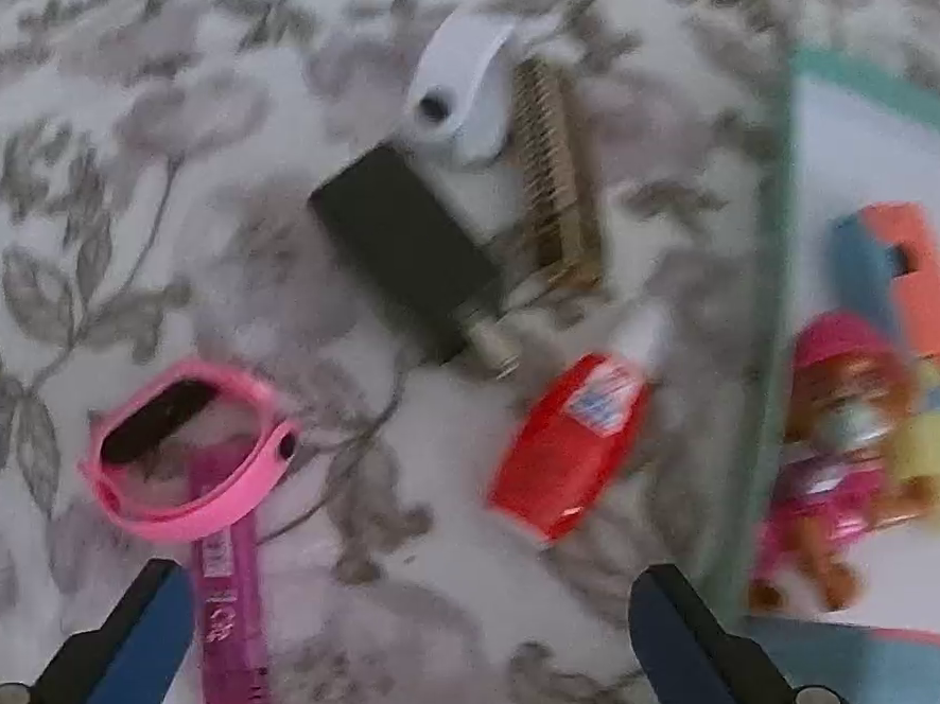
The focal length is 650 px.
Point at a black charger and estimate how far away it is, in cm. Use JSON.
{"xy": [403, 241], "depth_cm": 16.4}
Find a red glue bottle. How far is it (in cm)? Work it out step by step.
Location: (571, 455)
Endpoints: (548, 387), (633, 444)
Span in the image = √((633 - 548)² + (444 - 387)²) = 102 px
Real span ≈ 2.8 cm
Depth = focal length · real span / span in the image = 650 · 2.8 / 102 = 17.8 cm
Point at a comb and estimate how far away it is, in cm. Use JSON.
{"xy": [552, 174], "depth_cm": 18.4}
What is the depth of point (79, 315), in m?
0.215
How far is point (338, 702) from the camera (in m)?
0.169
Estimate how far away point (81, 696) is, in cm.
7.2
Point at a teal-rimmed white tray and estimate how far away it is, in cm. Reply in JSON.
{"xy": [785, 235], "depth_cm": 16.4}
